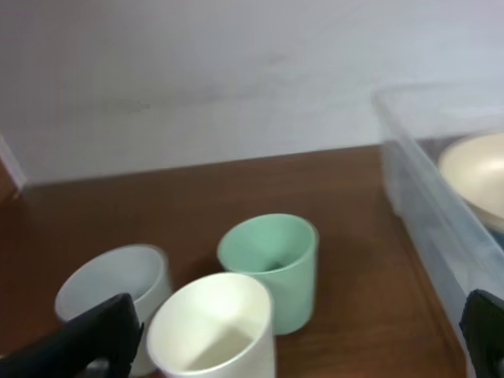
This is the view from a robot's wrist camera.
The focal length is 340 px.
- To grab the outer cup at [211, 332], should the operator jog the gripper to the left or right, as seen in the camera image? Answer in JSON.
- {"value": "left"}
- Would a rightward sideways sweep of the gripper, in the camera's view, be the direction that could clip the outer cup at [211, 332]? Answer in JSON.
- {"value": "no"}
